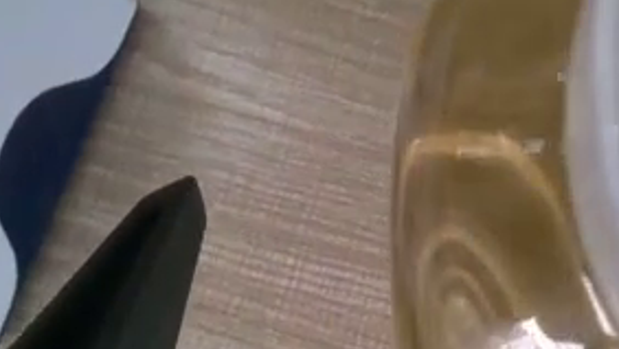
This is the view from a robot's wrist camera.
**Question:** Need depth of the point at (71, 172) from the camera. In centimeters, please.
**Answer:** It's about 19 cm away.

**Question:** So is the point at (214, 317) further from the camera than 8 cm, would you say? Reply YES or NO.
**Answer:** YES

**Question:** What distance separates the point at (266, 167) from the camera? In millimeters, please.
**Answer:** Roughly 194 mm.

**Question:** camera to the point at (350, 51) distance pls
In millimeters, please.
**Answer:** That's 198 mm.

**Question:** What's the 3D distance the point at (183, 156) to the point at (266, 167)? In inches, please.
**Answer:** They're about 1 in apart.

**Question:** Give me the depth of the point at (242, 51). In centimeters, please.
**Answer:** 20 cm or so.

